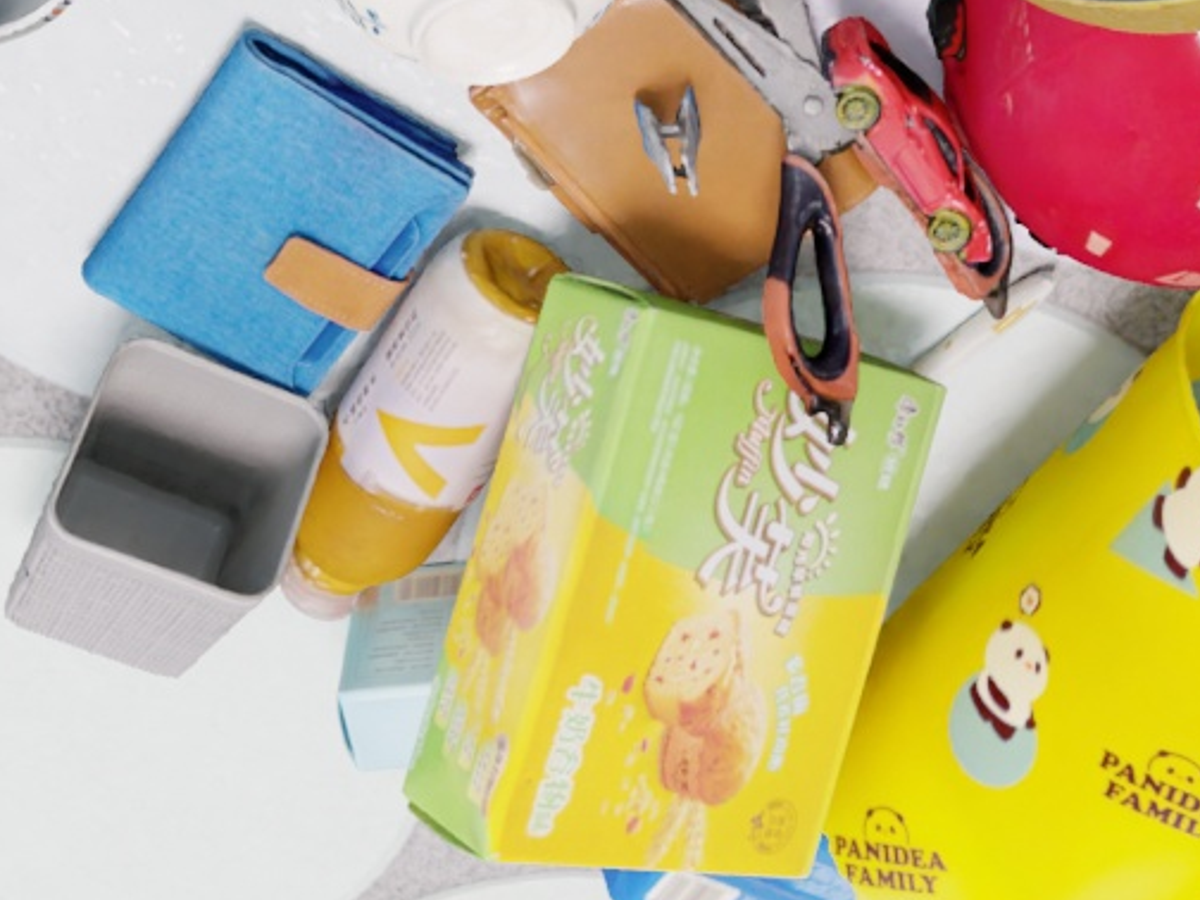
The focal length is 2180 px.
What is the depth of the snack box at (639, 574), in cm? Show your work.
Endpoints: (741, 319), (589, 867)
Physical size ≈ 21.9 cm
Size in the image = √((741 - 589)² + (867 - 319)²) = 569 px
Distance = focal length · physical size / size in the image = 2180 · 21.9 / 569 = 83.9 cm
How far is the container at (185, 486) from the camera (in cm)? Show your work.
Endpoints: (232, 369), (107, 658)
Physical size ≈ 12.6 cm
Size in the image = √((232 - 107)² + (658 - 369)²) = 315 px
Distance = focal length · physical size / size in the image = 2180 · 12.6 / 315 = 87.2 cm
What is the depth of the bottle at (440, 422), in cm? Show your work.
Endpoints: (484, 228), (344, 615)
Physical size ≈ 16.7 cm
Size in the image = √((484 - 344)² + (615 - 228)²) = 412 px
Distance = focal length · physical size / size in the image = 2180 · 16.7 / 412 = 88.4 cm
